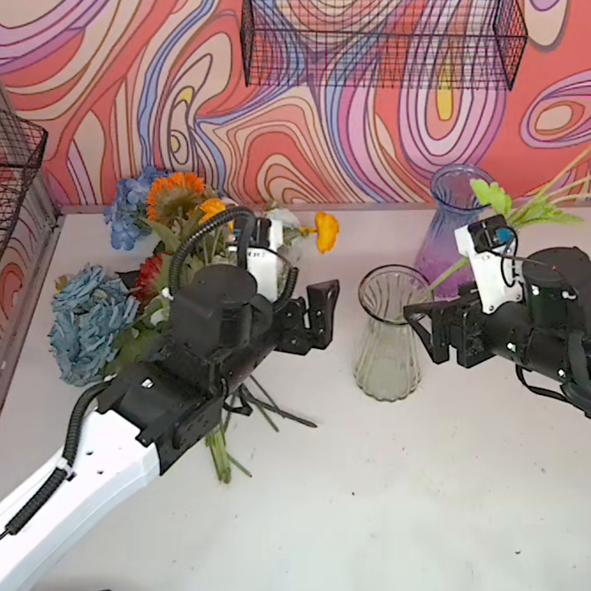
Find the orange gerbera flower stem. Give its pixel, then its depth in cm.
(169, 196), 99.5 cm
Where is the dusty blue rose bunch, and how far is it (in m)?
(91, 314), 0.909 m
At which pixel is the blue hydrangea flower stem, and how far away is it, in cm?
(125, 215), 112.6 cm
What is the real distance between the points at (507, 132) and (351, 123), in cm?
28.5
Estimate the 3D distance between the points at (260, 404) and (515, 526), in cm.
38.4
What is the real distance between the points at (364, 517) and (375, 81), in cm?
68.8
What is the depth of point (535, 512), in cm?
87.7
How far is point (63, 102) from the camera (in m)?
1.10
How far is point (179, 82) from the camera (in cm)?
108.0
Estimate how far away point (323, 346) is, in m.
0.68
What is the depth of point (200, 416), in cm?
54.1
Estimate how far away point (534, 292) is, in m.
0.56
